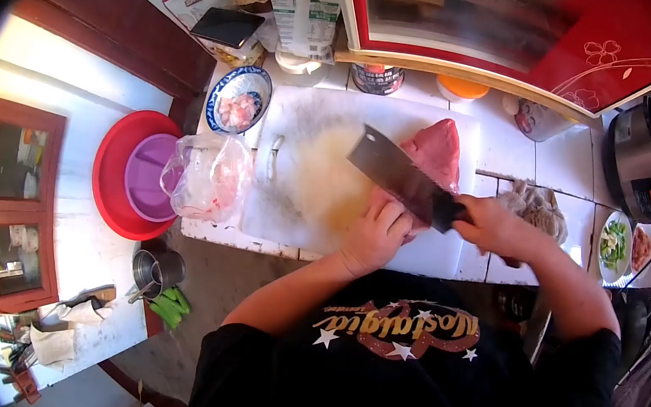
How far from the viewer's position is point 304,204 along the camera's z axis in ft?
1.484

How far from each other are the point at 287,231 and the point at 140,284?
1634 mm

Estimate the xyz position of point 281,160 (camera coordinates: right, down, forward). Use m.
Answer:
(-0.082, -0.079, 0.470)

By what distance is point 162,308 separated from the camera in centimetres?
147.9

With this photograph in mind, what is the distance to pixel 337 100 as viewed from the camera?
0.459 meters

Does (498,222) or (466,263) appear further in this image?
(466,263)

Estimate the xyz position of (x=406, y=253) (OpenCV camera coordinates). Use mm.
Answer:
(132, 82, 407)

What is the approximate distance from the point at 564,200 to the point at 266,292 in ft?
1.964

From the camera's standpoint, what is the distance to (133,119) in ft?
3.978

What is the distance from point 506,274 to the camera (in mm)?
392

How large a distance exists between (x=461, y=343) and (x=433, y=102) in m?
0.412

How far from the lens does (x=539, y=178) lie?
39.0 centimetres

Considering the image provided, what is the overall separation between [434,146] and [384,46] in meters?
0.170

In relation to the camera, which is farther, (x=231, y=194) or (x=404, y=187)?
(x=231, y=194)

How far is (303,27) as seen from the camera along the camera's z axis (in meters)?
0.326

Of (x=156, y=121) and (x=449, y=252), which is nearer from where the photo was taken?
(x=449, y=252)

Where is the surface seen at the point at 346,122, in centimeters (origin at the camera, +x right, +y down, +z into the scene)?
(3.5, -14.5, 44.8)

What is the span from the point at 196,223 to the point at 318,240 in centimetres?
28.6

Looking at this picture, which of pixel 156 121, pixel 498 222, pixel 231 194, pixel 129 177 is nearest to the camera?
pixel 498 222

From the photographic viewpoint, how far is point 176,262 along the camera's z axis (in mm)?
1481

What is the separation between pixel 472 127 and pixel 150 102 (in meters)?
1.647

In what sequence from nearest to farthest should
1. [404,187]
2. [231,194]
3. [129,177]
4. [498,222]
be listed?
[498,222] → [404,187] → [231,194] → [129,177]

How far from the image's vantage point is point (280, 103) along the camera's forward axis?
48.1 cm
